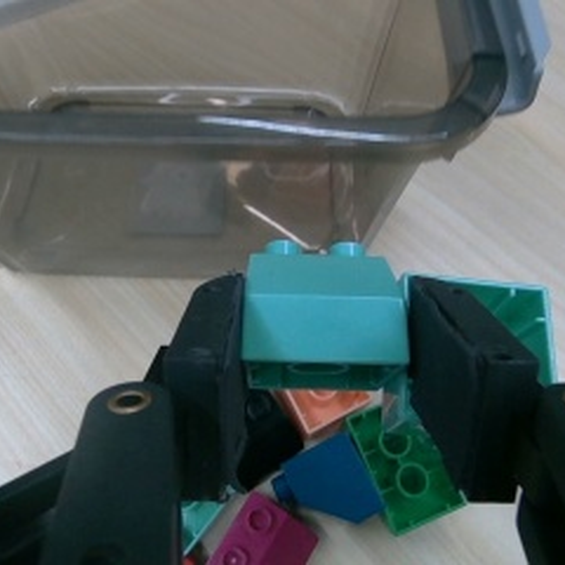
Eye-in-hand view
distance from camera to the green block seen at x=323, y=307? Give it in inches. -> Estimated at 3.6 in.
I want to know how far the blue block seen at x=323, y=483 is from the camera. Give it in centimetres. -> That's 19.6 cm.
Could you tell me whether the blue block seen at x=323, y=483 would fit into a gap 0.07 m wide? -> yes
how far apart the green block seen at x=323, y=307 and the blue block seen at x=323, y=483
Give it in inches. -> Looks like 5.0 in.
